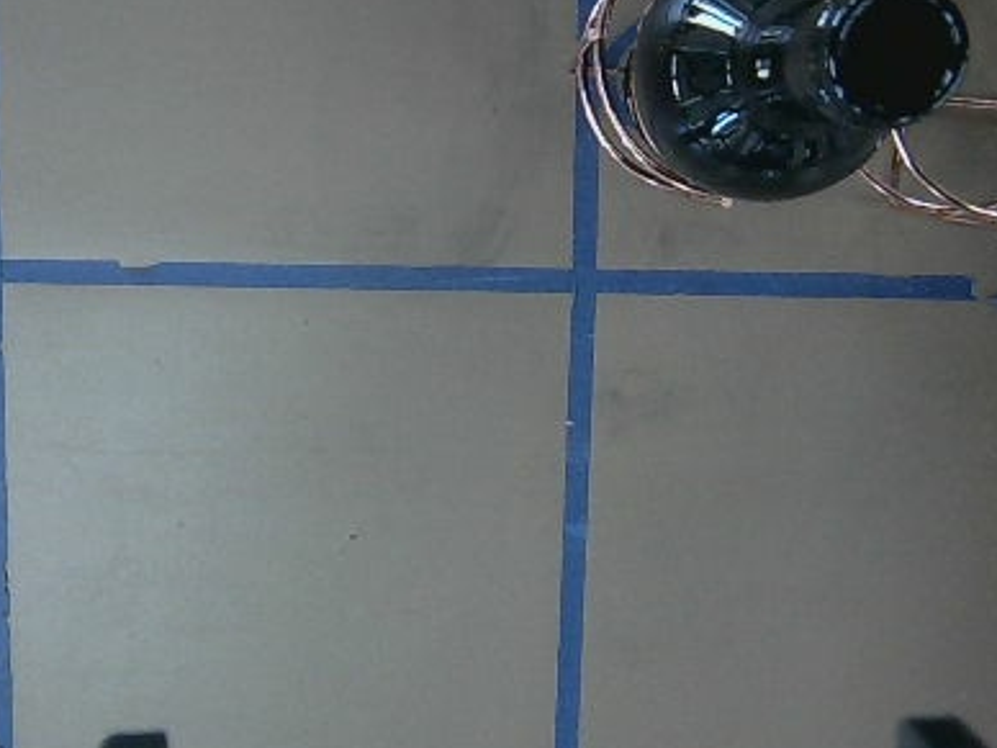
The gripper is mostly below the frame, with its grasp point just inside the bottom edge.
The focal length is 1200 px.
Aligning the claw with the bottle seen at 777,57 in the tool frame takes 6 cm right and 10 cm up.
